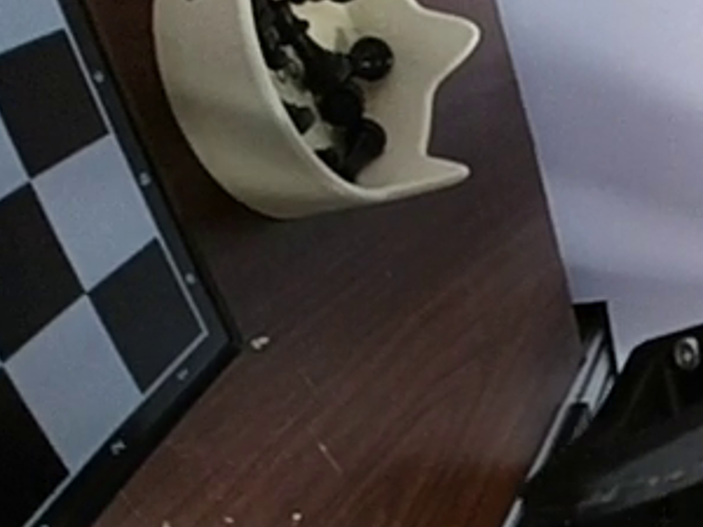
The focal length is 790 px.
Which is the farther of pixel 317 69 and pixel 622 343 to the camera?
pixel 622 343

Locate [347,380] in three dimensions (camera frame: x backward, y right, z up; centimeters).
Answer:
(-31.8, -0.2, -4.7)

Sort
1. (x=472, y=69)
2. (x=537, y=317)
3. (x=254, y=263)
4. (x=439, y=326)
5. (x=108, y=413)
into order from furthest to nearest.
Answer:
(x=537, y=317)
(x=472, y=69)
(x=439, y=326)
(x=254, y=263)
(x=108, y=413)

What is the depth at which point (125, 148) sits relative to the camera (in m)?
0.21

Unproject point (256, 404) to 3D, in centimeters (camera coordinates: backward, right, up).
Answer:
(-26.7, -3.3, -4.7)

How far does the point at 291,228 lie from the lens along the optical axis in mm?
301

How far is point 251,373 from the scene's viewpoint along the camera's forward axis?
0.882ft

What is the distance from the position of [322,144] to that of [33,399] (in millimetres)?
166

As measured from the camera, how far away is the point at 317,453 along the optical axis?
29.1 cm

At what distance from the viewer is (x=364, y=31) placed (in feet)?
1.11

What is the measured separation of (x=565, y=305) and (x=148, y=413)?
44.3 cm

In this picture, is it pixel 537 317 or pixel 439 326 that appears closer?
pixel 439 326

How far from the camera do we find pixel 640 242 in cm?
61.0

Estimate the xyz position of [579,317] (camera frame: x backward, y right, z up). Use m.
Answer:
(-0.655, 0.195, -0.045)

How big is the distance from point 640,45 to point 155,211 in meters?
0.46

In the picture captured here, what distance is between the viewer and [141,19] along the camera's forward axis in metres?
0.25

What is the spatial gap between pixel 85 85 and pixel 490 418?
31.0 centimetres

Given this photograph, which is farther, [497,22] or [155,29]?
[497,22]

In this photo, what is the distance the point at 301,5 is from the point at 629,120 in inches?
14.49

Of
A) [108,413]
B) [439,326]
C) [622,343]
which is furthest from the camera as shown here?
[622,343]

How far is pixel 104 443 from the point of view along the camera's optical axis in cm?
18.9

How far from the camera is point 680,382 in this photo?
0.484 feet
